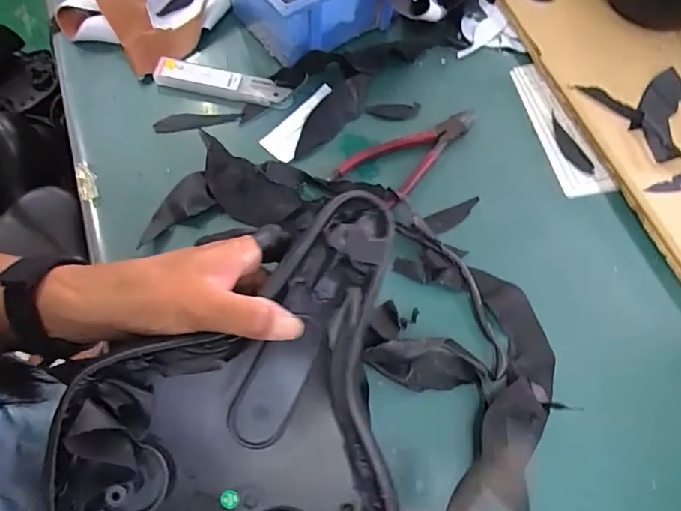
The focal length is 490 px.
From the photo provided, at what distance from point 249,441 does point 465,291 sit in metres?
0.20

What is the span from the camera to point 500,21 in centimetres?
50.8

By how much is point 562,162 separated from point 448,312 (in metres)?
0.18

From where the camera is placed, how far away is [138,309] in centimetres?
25.6

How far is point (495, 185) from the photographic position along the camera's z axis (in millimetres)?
429

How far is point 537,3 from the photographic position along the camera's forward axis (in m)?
0.50

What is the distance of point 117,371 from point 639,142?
0.46m

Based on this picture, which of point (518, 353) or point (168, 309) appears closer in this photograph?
point (168, 309)

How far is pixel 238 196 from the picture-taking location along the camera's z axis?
406 millimetres

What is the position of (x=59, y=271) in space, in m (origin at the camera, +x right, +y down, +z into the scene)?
(-0.158, 0.009, 0.274)

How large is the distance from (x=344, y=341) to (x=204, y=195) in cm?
19.7

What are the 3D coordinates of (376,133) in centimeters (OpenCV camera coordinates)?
(3.3, -11.2, 44.9)

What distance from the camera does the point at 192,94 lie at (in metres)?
0.46

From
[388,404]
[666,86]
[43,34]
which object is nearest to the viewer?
[388,404]

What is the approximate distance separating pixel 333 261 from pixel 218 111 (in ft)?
0.78

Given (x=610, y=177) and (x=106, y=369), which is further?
(x=610, y=177)

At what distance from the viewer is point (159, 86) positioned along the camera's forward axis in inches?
17.95

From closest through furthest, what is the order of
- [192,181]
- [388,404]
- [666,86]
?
[388,404]
[192,181]
[666,86]

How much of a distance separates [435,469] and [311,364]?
13.2 centimetres

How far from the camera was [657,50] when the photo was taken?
19.56 inches

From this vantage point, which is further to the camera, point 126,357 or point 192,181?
point 192,181

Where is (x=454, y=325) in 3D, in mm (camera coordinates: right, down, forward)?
(89, 55, 382)

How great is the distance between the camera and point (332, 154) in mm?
435
